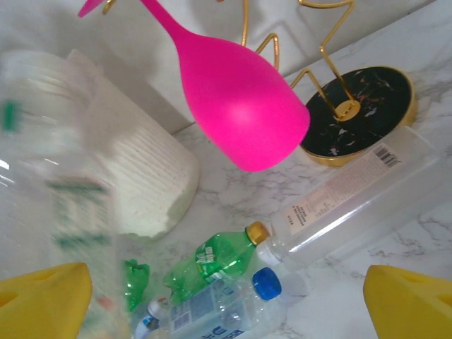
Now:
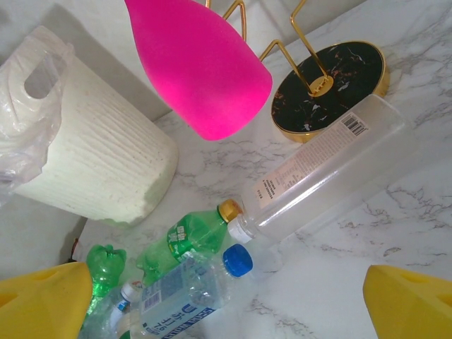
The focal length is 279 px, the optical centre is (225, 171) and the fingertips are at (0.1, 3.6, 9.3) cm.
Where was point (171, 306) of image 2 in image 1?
[201, 328]
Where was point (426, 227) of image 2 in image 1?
out of view
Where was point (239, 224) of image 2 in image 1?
[268, 247]
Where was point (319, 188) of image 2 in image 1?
[351, 217]
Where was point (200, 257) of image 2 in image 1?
[229, 278]
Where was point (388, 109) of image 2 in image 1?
[421, 142]
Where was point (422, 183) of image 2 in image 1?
out of view
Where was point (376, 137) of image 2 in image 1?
[409, 169]
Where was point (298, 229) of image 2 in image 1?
[327, 254]
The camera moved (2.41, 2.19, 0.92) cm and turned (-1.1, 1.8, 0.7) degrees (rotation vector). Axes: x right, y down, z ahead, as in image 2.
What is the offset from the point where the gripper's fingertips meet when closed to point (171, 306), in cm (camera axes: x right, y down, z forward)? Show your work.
In image 1: (201, 328)
Lens distortion: small
Corrected for the turn = (201, 328) rotated by (1.1, -1.8, -0.7) degrees = (194, 322)
Disparity in x = 194 − 171 = 23 px
Pixels from centre = 194 − 225 = -31 px
Depth = (focal length × move right − pixels from centre × move ahead) / disparity = (279 × 2.41 − (-31) × 0.92) / 23 = (672.39 − (-28.52)) / 23 = 700.91 / 23 = 30.5 cm
Right of the camera ≈ -6.0 cm
Down from the camera ≈ 14.9 cm
From the fingertips = (right, down, depth) − fingertips = (-6.0, 14.9, 30.5) − (0.1, 3.6, 9.3) = (-6.1, 11.3, 21.2) cm
Would the fingertips close on that exact spot? no
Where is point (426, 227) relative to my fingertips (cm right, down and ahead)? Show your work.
In image 1: out of view, so can't triangulate
Depth ≈ 22.8 cm
Right of the camera ≈ 16.7 cm
Down from the camera ≈ 4.6 cm
From the fingertips = (right, down, depth) − fingertips = (16.7, 4.6, 22.8) − (0.1, 3.6, 9.3) = (16.6, 1.0, 13.5) cm
Would the fingertips close on that exact spot? no
